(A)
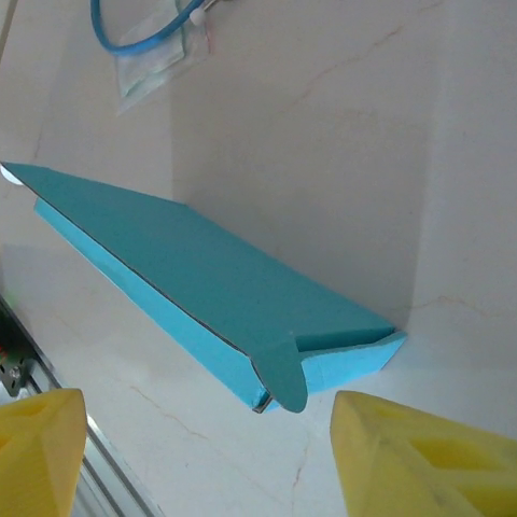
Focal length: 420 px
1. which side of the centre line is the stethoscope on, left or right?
left
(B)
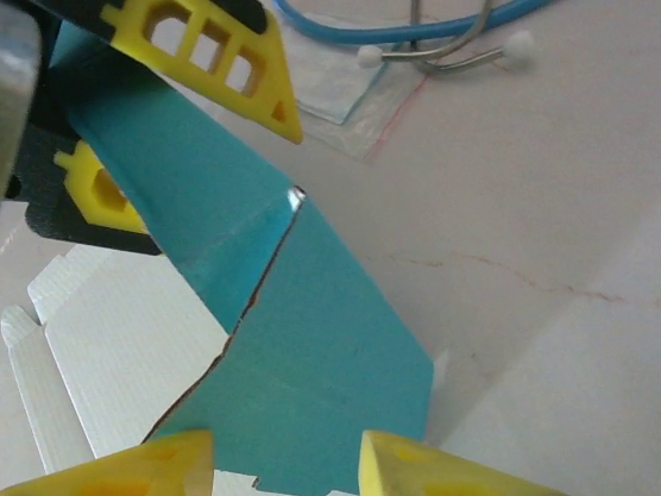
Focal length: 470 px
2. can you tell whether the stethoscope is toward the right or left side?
right
